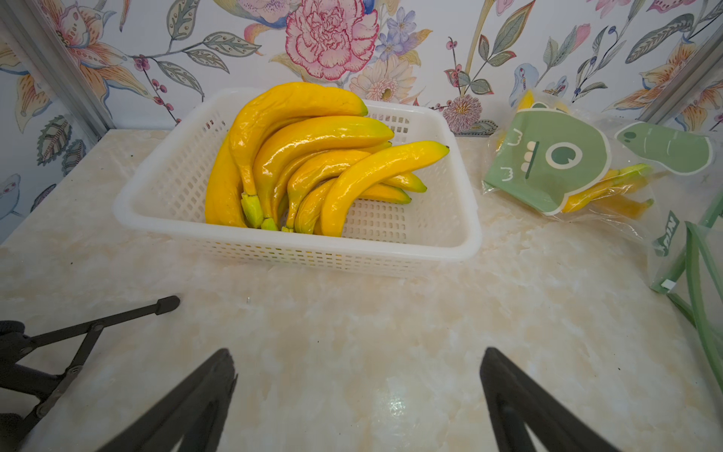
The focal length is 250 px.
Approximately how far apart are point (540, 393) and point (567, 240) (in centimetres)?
41.4

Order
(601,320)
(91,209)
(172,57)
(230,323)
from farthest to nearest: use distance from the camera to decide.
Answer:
(172,57)
(91,209)
(601,320)
(230,323)

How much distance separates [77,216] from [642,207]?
0.769 metres

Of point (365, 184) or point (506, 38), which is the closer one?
point (365, 184)

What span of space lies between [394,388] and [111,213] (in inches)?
16.71

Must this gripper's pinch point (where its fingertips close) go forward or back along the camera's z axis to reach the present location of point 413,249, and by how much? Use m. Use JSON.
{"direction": "forward", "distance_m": 0.130}

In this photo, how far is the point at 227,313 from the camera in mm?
280

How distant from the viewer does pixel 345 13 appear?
410 mm

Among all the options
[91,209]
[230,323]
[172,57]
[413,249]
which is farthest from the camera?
[172,57]

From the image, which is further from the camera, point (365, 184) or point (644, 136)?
point (644, 136)

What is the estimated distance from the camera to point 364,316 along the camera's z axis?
290mm

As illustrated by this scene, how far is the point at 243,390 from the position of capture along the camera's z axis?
0.780ft

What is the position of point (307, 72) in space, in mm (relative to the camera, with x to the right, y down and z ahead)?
(-93, -254, 467)

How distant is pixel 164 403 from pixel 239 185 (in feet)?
0.837

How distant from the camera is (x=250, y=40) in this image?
0.424m

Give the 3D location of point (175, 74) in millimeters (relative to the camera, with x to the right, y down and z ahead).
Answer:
(-326, -242, 451)

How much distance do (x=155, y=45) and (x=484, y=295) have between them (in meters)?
0.619

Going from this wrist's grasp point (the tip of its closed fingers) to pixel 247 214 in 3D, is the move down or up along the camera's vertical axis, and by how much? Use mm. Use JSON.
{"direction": "up", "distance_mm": 56}

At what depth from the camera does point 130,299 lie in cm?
28.1

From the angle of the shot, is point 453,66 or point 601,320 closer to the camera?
point 601,320

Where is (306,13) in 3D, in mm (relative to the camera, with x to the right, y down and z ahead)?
(-83, -309, 405)

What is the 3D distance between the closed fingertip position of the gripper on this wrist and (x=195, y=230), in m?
0.193

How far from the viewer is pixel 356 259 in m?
0.269

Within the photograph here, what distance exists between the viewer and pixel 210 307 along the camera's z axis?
0.282 m

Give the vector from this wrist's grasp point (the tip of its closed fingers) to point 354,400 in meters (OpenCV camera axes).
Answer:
(-0.004, 0.109, 0.144)

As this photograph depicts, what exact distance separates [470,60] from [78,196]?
0.674 metres

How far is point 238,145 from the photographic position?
261 millimetres
